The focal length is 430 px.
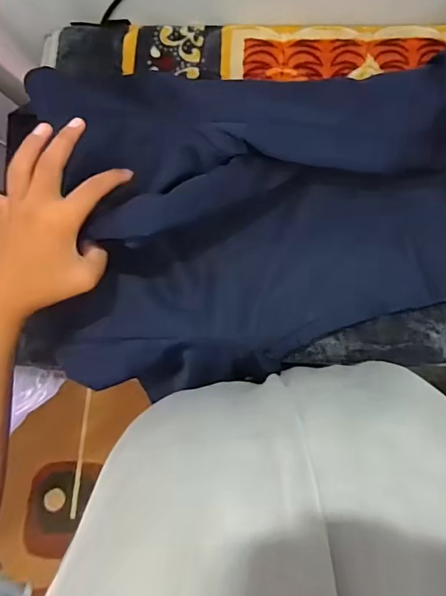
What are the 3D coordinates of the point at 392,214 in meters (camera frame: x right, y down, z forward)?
(0.168, -0.082, 0.401)

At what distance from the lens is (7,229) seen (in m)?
0.35

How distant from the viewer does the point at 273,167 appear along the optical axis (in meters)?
0.40

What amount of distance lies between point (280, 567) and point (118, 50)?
0.54 meters

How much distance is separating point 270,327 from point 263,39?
1.145ft

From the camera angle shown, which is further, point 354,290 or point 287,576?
point 354,290

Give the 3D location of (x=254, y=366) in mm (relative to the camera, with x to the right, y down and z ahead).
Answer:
(32, 60, 429)

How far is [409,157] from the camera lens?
450 mm

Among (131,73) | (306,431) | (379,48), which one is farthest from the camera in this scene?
(131,73)

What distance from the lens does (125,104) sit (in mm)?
426

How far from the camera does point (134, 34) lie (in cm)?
49.8

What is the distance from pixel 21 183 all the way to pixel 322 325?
0.29 meters

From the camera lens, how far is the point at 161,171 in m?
0.40

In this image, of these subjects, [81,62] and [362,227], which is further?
[81,62]

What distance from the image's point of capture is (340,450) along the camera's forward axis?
25.8 cm

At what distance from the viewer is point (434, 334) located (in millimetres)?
419

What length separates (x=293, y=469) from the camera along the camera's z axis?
0.818 feet

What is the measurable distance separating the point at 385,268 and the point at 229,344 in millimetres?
168

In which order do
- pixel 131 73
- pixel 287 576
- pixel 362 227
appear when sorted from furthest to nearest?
pixel 131 73, pixel 362 227, pixel 287 576

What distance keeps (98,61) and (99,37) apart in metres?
0.03

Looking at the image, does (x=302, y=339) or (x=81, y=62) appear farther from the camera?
(x=81, y=62)

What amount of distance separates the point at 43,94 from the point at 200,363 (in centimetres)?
29.7

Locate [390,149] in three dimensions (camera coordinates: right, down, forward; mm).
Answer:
(196, -172, 458)
